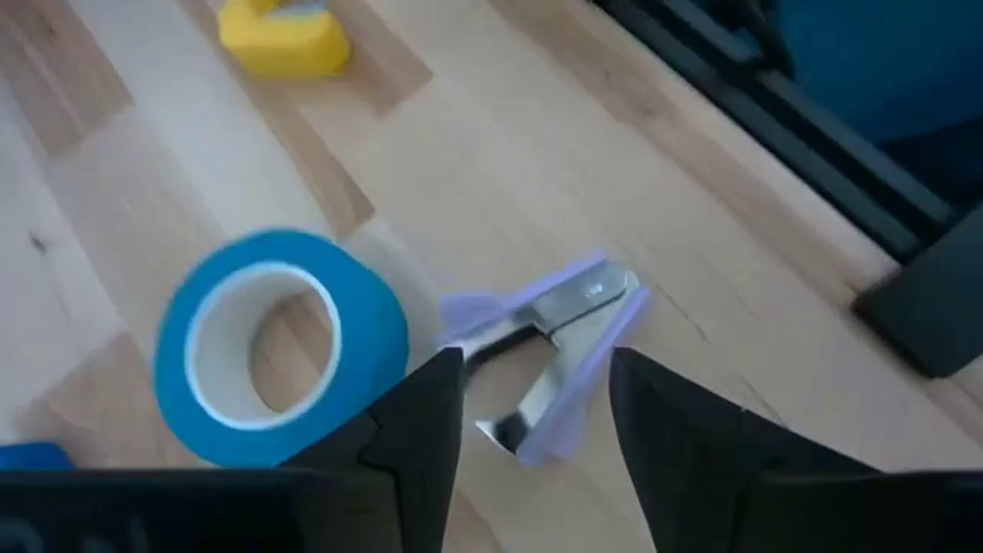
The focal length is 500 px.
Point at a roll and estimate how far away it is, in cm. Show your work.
Position in the image: (281, 263)
Opposite edges: (165, 417), (372, 272)
Size in pixels = sqrt((372 - 165)^2 + (417 - 272)^2) = 253 px
True size: about 6.4 cm
Distance from the camera = focal length * true size / size in pixels = 500 * 6.4 / 253 = 12.6 cm
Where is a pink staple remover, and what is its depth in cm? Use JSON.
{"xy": [581, 304], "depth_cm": 13.2}
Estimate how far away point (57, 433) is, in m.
0.155
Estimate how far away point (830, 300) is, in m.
0.133
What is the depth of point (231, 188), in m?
0.168
